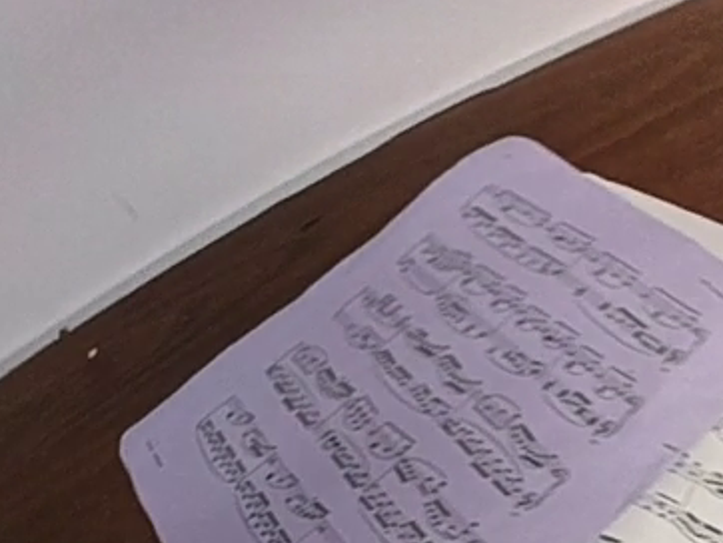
> Give me the direct distance from point (586, 18) to point (662, 520). Give it in mm.
Approximately 364 mm.
> Give me the direct distance from point (520, 22) to point (110, 42). Give it in mm.
Approximately 272 mm.
> Give me the direct distance from point (40, 246) to point (530, 312). Give it in mm.
Approximately 316 mm.
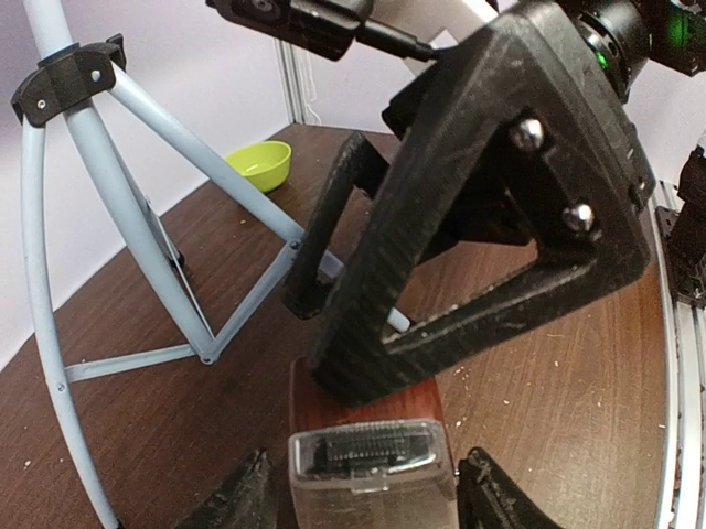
> Give me the direct distance from point (453, 515) to point (566, 274). Give it in mm.
Approximately 66 mm.
> Give me the direct distance from point (313, 506) to point (367, 508). Give it in mm.
Approximately 13 mm.
> Give me the direct distance from point (242, 183) to point (493, 407). Give it in mm.
Approximately 249 mm.
